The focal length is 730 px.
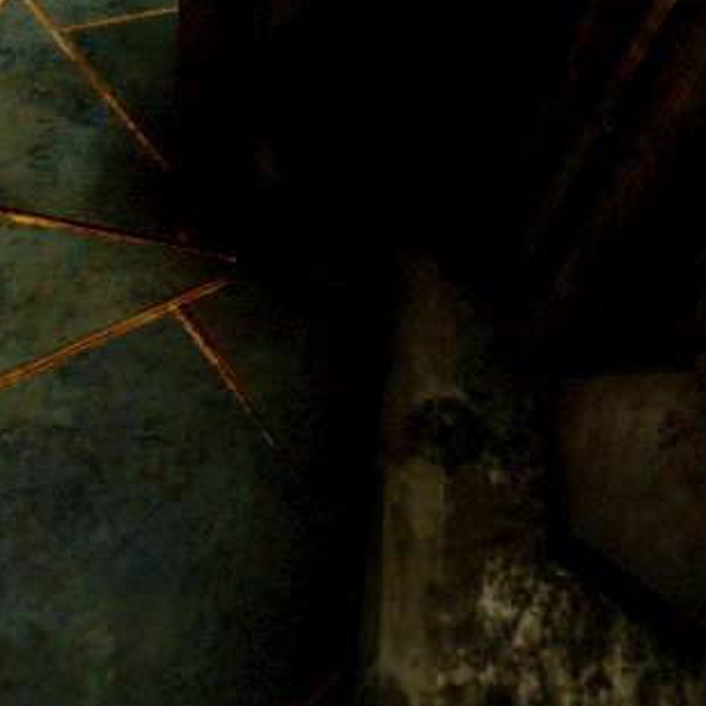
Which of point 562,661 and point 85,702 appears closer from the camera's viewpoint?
point 562,661

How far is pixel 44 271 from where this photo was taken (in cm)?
127

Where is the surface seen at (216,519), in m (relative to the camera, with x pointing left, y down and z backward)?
(0.18, 0.21, -1.11)

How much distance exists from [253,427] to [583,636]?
0.57 metres

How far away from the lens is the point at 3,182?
4.53 ft

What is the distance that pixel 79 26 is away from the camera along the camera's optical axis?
5.42ft

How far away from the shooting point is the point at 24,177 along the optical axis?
1395 mm

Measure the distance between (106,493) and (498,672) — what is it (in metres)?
0.58

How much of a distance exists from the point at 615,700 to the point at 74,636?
63 centimetres

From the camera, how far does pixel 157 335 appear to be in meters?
1.24

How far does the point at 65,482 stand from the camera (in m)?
1.10

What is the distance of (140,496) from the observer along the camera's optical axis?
1.11m

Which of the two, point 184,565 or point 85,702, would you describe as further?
point 184,565

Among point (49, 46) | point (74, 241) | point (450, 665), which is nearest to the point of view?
point (450, 665)

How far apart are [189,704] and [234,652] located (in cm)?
7

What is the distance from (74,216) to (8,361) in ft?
1.04

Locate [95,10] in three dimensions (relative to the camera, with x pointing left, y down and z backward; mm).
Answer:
(598, -812, -1695)

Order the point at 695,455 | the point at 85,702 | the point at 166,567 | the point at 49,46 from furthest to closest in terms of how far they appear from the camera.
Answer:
the point at 49,46 > the point at 166,567 > the point at 85,702 > the point at 695,455

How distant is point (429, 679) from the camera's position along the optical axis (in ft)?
2.54

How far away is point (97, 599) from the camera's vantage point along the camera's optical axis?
1.04 meters

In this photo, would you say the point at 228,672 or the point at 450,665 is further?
the point at 228,672

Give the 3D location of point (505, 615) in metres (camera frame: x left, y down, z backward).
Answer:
(-0.17, 0.26, -0.82)

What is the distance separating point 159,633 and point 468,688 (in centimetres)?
43
